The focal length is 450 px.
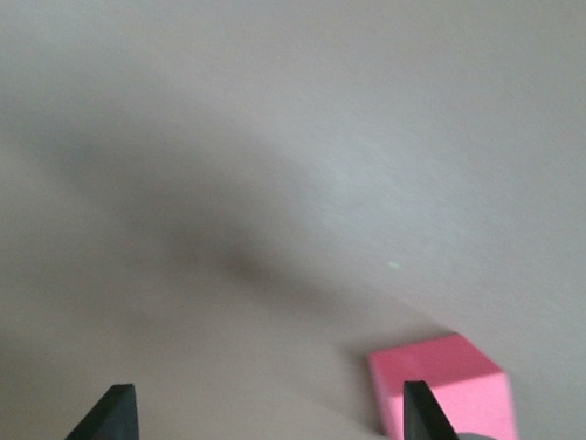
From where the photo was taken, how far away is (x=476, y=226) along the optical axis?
268mm

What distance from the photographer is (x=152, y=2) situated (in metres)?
0.252

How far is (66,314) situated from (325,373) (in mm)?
160

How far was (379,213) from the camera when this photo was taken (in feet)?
0.873

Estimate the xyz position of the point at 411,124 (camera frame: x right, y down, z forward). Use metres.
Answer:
(0.068, -0.055, 0.261)

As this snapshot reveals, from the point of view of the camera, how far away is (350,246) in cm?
26.8

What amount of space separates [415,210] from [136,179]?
164mm

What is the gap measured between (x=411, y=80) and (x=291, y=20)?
0.075 meters

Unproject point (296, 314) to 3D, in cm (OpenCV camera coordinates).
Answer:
(0.2, 5.7, 27.2)

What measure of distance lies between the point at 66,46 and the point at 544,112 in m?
0.276

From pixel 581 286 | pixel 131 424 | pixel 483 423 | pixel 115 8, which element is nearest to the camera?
pixel 131 424

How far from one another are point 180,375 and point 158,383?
1.5cm

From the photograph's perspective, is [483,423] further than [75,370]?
No

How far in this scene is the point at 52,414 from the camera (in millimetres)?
277

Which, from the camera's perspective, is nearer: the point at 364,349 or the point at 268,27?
the point at 268,27

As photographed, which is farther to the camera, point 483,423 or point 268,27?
point 268,27

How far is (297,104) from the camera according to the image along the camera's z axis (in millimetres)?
259

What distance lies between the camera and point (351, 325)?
0.274 meters

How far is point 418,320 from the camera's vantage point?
27.4 cm

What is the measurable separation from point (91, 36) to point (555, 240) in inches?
11.59

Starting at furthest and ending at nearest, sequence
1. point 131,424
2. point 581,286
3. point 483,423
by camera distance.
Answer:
point 581,286 → point 483,423 → point 131,424

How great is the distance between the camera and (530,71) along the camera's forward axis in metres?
0.258

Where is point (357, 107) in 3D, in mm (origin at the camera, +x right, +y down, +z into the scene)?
(37, -65, 259)
